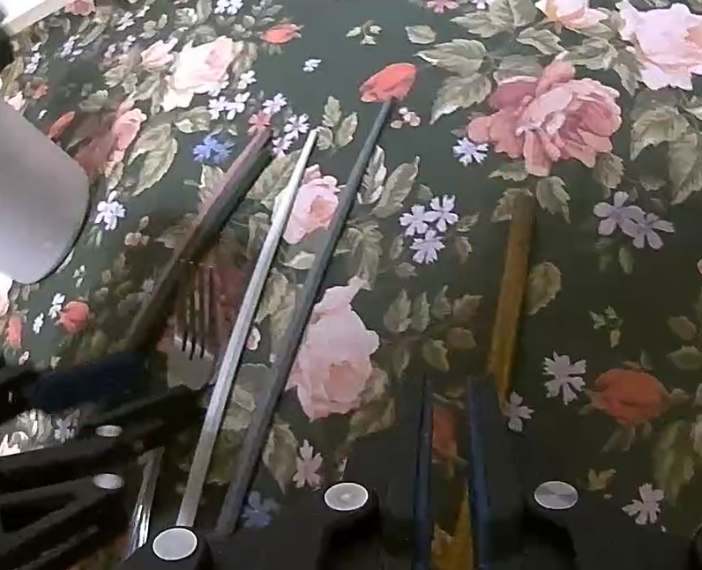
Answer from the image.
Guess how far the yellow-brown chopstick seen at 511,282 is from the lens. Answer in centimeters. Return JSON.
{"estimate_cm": 17.7}
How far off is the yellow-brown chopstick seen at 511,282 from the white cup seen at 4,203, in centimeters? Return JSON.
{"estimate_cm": 25.4}
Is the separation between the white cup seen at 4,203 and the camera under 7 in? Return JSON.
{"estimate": false}
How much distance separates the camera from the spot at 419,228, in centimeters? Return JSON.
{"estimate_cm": 20.2}
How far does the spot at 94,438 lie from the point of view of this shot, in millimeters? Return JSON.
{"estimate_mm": 155}
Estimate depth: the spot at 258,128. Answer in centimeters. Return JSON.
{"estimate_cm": 26.5}
